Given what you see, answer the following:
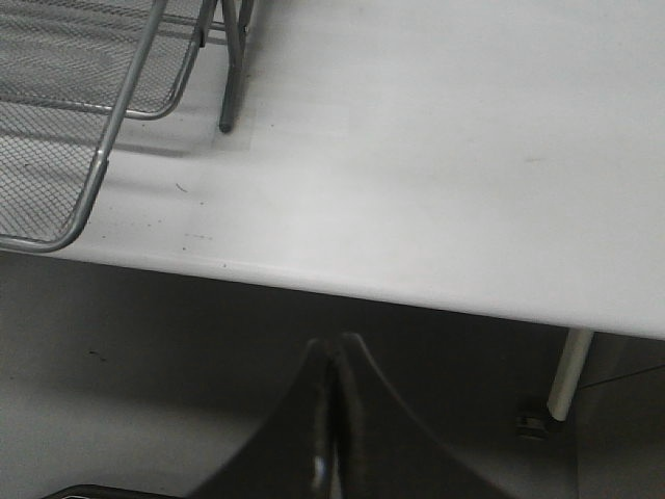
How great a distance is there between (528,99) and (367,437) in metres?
0.409

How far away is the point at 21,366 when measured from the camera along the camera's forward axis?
109.4 centimetres

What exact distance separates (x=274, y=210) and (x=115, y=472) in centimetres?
88.2

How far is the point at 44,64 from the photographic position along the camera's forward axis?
41.0 cm

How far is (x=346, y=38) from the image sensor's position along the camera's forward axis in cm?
44.3

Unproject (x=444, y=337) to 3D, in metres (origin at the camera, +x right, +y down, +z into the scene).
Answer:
(0.249, 0.216, 1.110)

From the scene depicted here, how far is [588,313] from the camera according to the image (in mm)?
354

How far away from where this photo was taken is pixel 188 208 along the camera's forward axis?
0.376 meters

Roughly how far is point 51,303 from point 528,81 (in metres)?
1.096

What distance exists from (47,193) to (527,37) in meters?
0.410

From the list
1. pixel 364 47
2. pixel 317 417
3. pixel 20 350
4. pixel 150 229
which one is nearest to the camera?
pixel 317 417

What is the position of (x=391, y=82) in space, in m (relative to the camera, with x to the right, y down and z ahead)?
(0.051, -0.128, 0.426)

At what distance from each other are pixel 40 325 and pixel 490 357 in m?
0.978

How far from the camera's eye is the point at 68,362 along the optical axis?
109.6cm

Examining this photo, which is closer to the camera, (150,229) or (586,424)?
(150,229)

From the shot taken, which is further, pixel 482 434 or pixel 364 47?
pixel 482 434

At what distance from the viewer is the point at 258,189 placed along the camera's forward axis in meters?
0.384

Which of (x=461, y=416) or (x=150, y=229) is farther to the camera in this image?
(x=461, y=416)

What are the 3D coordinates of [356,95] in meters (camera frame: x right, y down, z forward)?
(0.023, -0.117, 0.420)

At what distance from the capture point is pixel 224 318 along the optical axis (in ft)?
3.702

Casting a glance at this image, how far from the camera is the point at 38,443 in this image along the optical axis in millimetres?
1034

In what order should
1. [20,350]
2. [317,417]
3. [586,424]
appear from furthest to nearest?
[20,350] > [586,424] > [317,417]

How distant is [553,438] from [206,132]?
3.174 ft
